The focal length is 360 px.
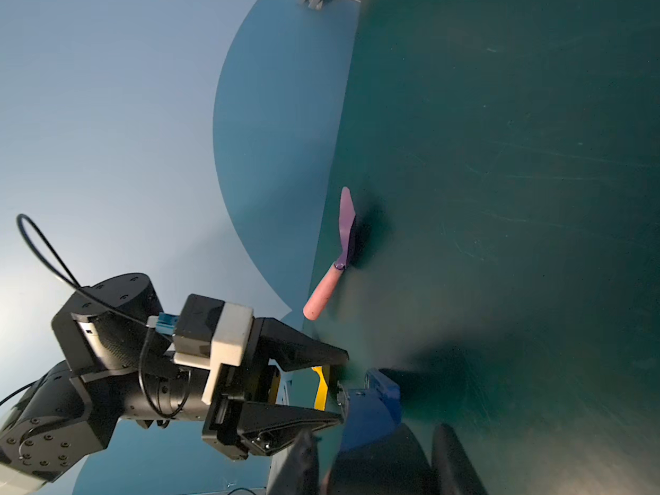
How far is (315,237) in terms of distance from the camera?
700 mm

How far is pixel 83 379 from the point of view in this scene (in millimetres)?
304

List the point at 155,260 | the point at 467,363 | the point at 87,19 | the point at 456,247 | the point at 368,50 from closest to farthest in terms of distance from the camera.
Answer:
1. the point at 467,363
2. the point at 456,247
3. the point at 368,50
4. the point at 87,19
5. the point at 155,260

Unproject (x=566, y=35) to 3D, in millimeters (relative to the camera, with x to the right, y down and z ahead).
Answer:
(118, -98, 164)

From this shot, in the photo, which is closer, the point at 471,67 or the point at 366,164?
the point at 471,67

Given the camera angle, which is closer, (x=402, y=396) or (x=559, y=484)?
(x=559, y=484)

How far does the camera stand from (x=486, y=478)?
0.613 feet

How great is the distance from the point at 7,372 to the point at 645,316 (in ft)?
2.903

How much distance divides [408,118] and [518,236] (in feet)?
0.632

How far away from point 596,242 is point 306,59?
1.863 feet

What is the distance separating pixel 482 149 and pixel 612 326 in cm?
12.7

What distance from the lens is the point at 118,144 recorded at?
59.7cm

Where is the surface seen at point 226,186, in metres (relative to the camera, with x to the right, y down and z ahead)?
(-0.177, -0.102, 0.643)

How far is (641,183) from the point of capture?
0.124 meters

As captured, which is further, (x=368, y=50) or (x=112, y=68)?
(x=112, y=68)

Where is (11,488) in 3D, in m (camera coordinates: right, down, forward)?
(-0.250, 0.179, 0.314)

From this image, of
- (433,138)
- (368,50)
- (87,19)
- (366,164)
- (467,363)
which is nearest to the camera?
(467,363)

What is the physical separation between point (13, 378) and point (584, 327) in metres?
0.865

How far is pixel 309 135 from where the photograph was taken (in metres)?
0.638

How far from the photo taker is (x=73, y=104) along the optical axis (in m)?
0.572

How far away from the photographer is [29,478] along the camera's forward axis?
12.34 inches

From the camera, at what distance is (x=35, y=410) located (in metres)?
0.300

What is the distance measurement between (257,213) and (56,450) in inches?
16.75
